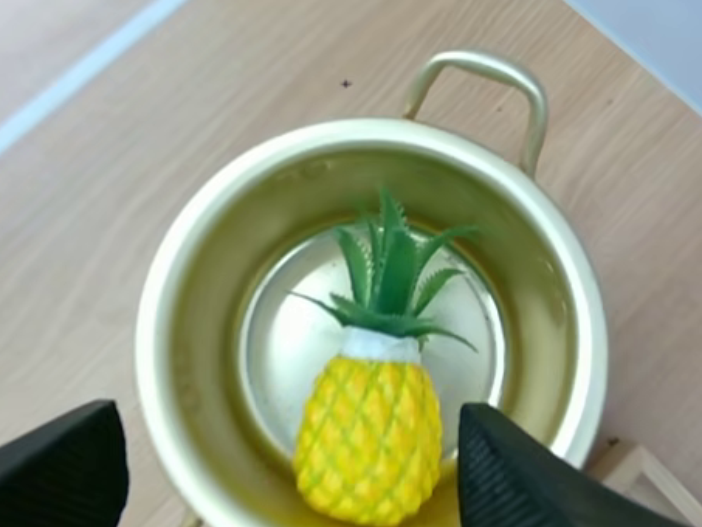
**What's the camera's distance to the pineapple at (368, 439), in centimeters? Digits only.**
21.4

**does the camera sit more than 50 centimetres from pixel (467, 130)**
nope

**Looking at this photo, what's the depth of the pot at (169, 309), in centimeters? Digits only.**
21.6

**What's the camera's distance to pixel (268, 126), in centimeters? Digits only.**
30.6

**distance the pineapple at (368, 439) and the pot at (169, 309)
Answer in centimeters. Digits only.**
8.5

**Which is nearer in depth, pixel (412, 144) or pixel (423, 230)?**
pixel (412, 144)

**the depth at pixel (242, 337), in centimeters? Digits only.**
27.4

